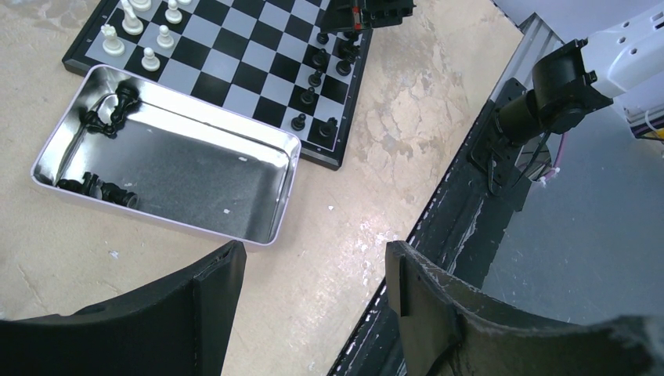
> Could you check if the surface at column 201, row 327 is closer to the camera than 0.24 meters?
Yes
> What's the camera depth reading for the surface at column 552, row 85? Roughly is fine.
Roughly 0.40 meters
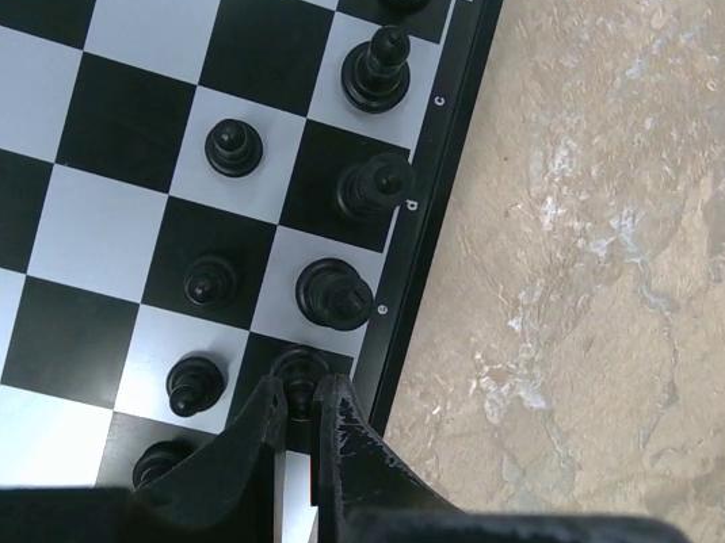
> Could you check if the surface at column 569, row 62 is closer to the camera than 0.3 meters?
Yes
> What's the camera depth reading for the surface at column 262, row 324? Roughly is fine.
Roughly 0.17 meters
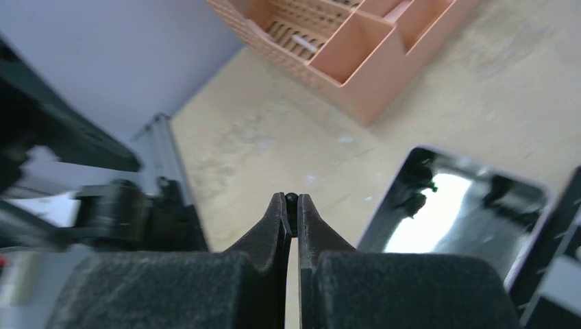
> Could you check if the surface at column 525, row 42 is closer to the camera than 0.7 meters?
Yes
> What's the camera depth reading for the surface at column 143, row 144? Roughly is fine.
Roughly 0.63 meters
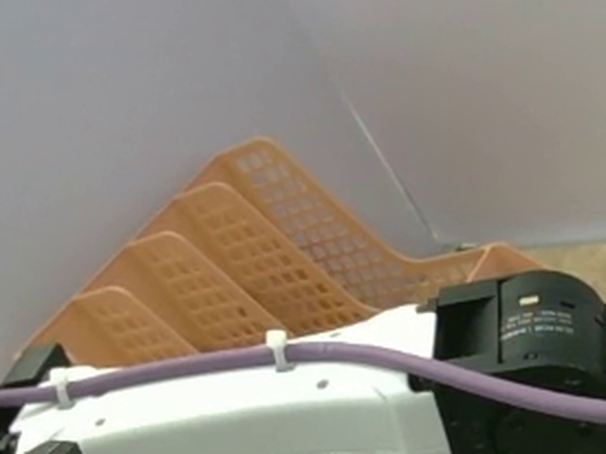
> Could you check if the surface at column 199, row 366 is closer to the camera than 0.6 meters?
Yes
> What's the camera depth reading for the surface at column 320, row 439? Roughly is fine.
Roughly 0.35 meters
